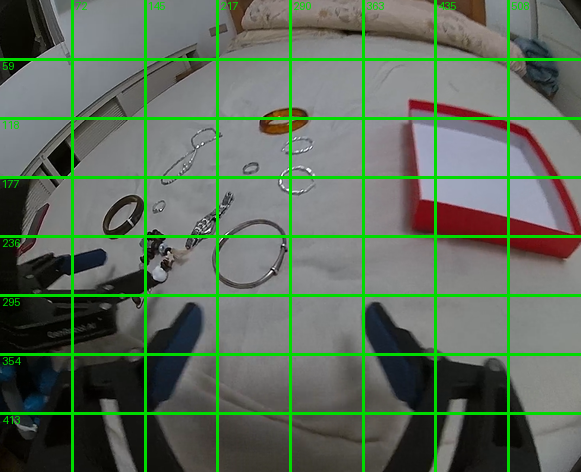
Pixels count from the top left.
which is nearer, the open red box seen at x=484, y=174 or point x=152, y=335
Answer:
Point x=152, y=335
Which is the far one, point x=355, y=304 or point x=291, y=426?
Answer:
Point x=355, y=304
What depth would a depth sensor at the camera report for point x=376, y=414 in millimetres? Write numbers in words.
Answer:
One hundred thirteen millimetres
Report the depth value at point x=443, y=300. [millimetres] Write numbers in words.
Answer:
One hundred forty-seven millimetres
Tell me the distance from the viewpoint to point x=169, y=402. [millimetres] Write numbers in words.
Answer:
One hundred thirty-one millimetres
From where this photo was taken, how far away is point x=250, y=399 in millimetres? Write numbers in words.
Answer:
One hundred thirty-two millimetres
